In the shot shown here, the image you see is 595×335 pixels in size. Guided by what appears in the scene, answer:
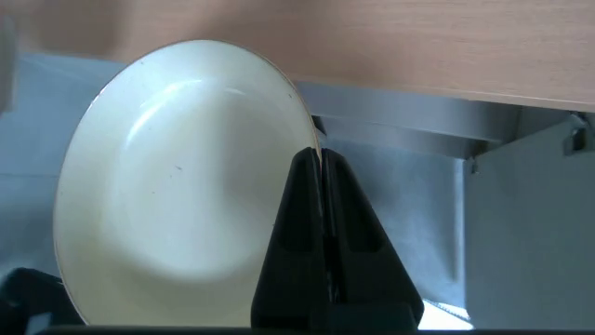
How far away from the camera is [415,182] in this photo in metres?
0.920

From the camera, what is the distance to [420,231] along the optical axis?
3.053 feet

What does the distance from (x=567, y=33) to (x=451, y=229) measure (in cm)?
80.0

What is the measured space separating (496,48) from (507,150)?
1.133 ft

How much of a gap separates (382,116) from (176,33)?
14.95 inches

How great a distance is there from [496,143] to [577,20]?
13.68 inches

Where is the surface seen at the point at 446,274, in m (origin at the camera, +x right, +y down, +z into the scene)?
(0.451, 0.324, 0.913)

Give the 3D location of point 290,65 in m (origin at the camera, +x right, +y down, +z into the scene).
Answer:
(-0.005, -0.084, 0.253)

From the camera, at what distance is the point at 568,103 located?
199mm

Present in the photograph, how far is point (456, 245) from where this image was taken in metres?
0.890

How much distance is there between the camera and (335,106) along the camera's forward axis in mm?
581

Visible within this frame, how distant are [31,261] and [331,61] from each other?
0.660 metres

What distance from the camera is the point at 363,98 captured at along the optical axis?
1.858 ft

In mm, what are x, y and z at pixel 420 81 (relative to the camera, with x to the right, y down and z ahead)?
(91, -62, 222)

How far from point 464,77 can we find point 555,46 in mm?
59

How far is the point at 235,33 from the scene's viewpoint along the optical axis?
27.2 centimetres

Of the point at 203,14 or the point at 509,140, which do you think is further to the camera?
the point at 509,140

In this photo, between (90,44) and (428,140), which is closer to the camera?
(90,44)

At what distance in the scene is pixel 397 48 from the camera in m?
0.229

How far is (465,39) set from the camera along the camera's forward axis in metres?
0.219

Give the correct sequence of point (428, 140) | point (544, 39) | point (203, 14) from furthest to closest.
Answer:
point (428, 140)
point (203, 14)
point (544, 39)

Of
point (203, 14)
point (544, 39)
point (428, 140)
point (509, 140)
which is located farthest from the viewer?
point (428, 140)

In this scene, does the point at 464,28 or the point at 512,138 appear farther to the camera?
the point at 512,138
